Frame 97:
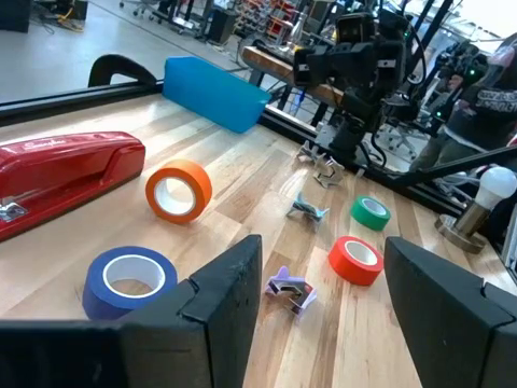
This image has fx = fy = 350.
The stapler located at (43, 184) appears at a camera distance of 11 in.
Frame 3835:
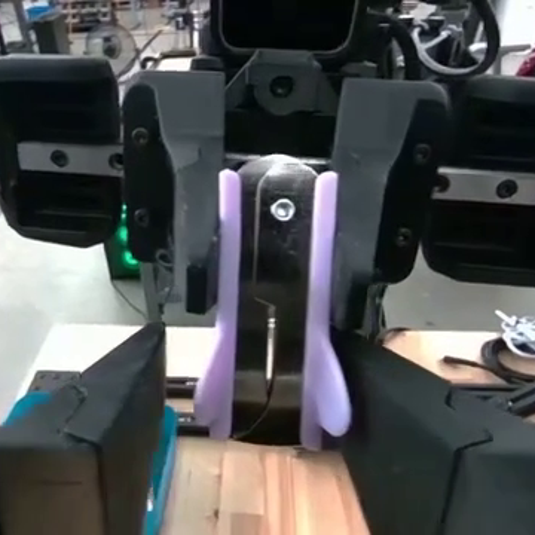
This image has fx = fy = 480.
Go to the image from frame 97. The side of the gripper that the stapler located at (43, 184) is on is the left.
